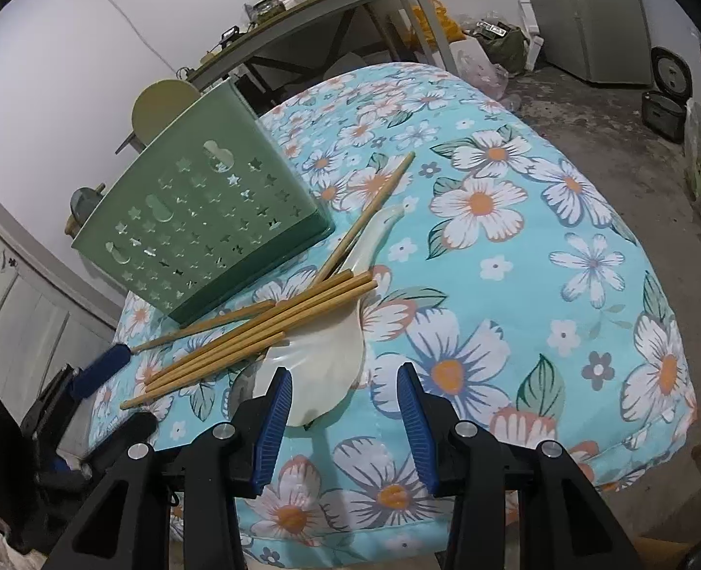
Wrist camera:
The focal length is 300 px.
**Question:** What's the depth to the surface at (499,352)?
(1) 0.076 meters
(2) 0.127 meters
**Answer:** 2

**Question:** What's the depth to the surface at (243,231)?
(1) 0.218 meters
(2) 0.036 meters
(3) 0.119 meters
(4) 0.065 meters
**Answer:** 1

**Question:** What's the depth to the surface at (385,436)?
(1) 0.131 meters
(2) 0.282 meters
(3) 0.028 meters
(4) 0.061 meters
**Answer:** 1

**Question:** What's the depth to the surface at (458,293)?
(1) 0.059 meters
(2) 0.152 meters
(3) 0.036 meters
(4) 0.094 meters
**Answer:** 2

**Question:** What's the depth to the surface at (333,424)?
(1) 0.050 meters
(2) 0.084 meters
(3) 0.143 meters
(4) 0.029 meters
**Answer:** 3

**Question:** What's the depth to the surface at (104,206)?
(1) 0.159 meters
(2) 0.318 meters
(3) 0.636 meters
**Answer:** 1

